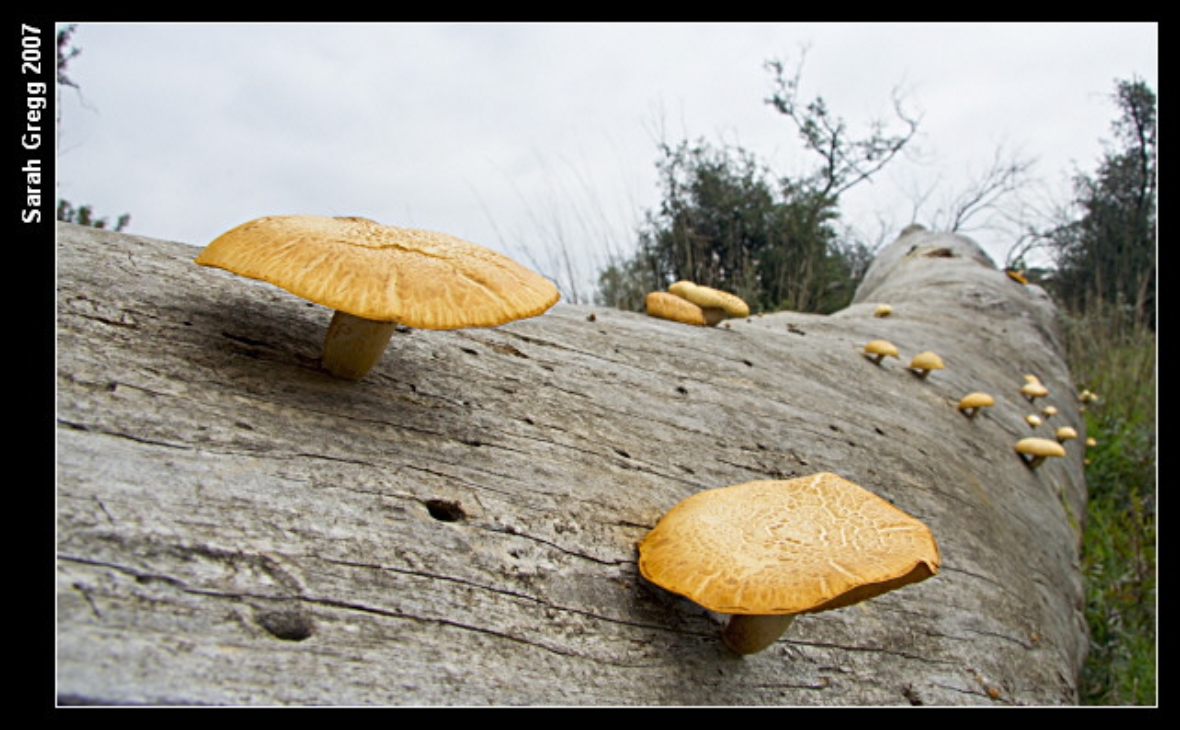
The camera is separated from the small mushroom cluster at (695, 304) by 39.7 cm.
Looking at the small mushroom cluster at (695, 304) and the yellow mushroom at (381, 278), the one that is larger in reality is the yellow mushroom.
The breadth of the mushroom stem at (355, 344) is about 1.6 cm.
